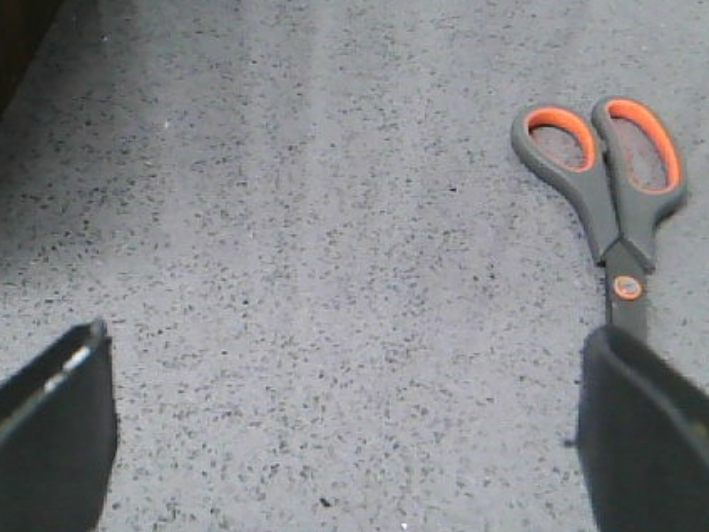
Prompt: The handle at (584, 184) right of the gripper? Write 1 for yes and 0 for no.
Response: 1

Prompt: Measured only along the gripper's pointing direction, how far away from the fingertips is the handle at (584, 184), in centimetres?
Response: 23.7 centimetres

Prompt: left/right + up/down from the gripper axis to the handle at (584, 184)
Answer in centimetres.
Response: right by 10.3 centimetres, down by 6.8 centimetres

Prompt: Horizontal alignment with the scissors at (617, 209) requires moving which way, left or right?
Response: right

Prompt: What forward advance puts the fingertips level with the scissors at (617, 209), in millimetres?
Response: 228 millimetres

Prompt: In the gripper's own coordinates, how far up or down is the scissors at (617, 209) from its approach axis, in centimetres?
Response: down by 7.7 centimetres

